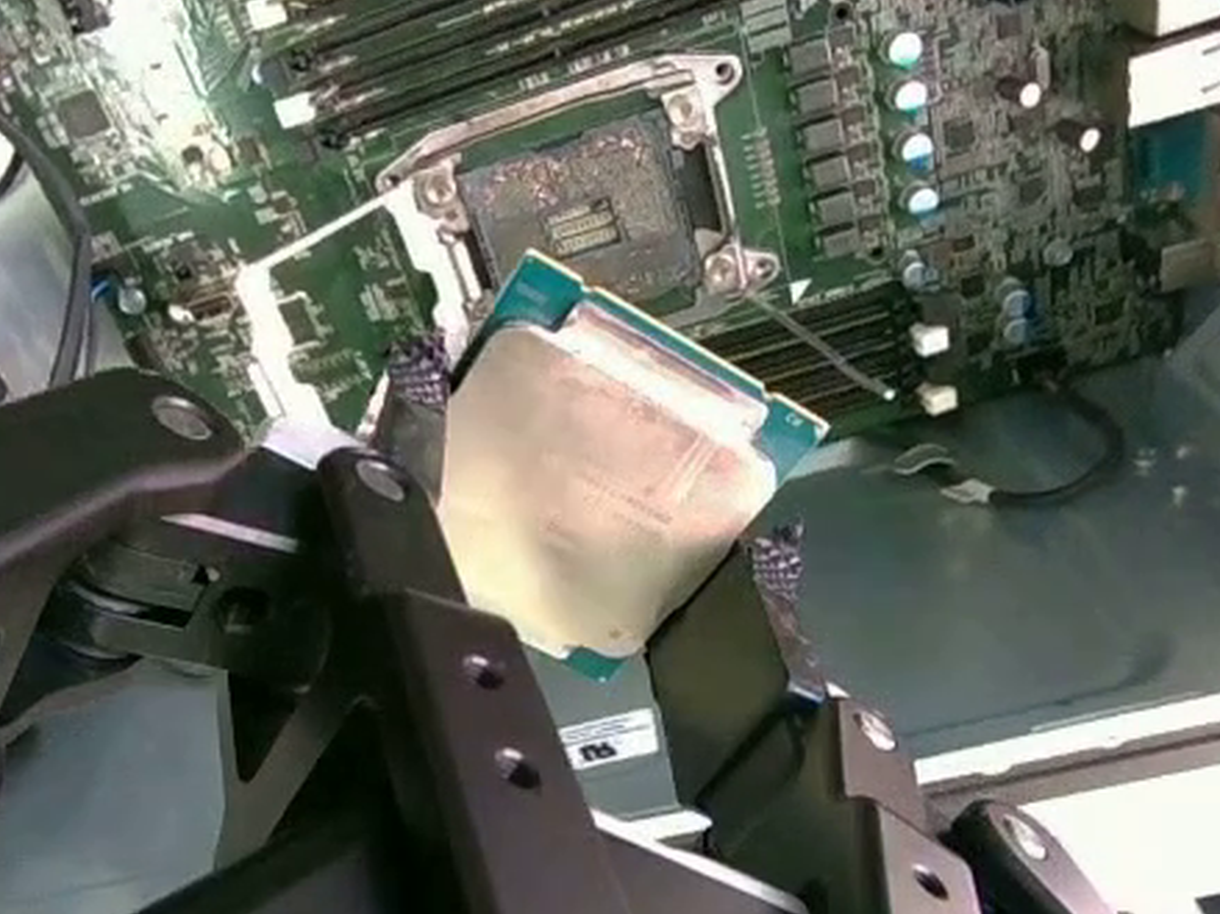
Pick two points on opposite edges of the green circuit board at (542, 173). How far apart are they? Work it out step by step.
True span ≈ 29.8 cm
Opposite edges: (73, 173), (1143, 173)
Span in the image = 1143 − 73 = 1070 px
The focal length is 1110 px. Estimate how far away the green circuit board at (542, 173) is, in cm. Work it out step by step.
Depth = focal length × true span ÷ span in the image = 1110 × 29.8 ÷ 1070 = 30.9 cm
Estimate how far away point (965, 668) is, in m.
0.261
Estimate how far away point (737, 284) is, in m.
0.320
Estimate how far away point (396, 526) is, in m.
0.104
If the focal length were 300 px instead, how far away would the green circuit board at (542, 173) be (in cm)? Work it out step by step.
Depth = focal length × true span ÷ span in the image = 300 × 29.8 ÷ 1070 = 8.4 cm
